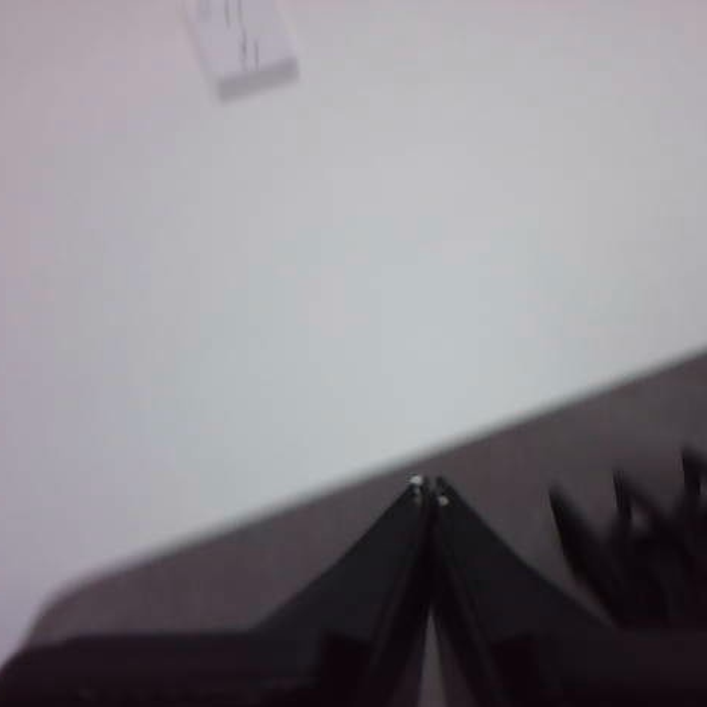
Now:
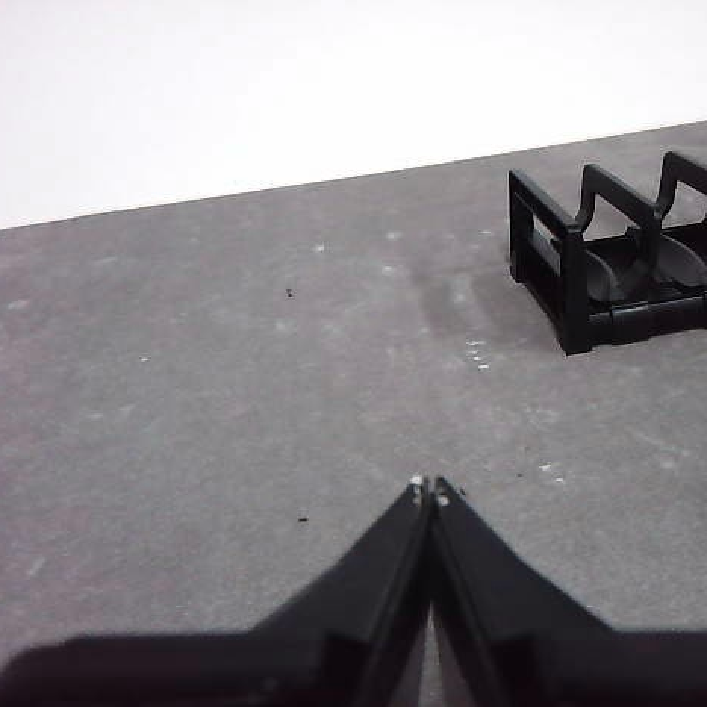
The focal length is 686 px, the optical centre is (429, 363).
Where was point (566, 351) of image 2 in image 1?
hidden
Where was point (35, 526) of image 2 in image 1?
out of view
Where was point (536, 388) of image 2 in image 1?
out of view
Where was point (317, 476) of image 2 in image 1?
out of view
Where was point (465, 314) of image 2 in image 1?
hidden
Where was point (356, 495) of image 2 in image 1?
out of view
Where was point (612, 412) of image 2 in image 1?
out of view
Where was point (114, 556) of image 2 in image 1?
out of view
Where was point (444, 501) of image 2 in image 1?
on the gripper
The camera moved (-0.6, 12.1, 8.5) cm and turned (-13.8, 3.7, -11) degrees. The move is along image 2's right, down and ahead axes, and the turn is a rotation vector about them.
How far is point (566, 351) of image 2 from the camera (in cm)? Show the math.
Same point in image 1: hidden, so can't triangulate
Estimated depth ≈ 40.9 cm
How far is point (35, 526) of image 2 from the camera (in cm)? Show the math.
Same point in image 1: out of view, so can't triangulate
Estimated depth ≈ 32.3 cm
